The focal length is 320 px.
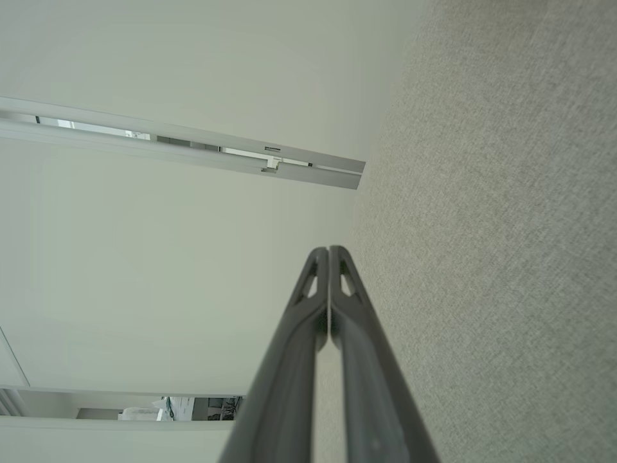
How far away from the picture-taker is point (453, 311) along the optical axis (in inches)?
8.00

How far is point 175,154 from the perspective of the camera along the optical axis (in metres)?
0.742

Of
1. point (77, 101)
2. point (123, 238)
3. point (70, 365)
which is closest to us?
point (77, 101)

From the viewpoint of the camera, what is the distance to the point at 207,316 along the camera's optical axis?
1049mm

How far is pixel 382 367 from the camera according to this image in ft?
0.200

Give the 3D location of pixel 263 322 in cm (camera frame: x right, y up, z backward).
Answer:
(-15.3, -31.1, -108.7)

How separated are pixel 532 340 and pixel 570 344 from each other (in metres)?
0.019

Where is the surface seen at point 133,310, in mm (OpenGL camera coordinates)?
(-551, -249, -1008)

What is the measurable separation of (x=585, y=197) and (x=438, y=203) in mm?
105

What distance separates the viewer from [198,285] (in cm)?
97.1

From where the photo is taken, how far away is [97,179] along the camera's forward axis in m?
0.760

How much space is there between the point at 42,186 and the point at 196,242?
0.377 m

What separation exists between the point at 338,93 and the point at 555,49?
57.7 cm

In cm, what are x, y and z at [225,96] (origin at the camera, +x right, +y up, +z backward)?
(-17.7, 28.7, -67.9)

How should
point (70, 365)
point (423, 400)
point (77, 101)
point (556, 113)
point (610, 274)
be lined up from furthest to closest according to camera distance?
point (70, 365) > point (77, 101) > point (423, 400) > point (556, 113) > point (610, 274)

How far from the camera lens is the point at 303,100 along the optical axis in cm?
69.3

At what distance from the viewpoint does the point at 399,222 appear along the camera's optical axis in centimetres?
29.1

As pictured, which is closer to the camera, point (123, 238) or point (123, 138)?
point (123, 138)

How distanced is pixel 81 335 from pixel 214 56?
0.994 meters

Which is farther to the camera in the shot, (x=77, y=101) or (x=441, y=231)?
(x=77, y=101)

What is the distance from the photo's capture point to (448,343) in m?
0.205

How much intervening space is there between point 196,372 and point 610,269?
1.333m

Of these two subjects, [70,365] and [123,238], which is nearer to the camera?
[123,238]
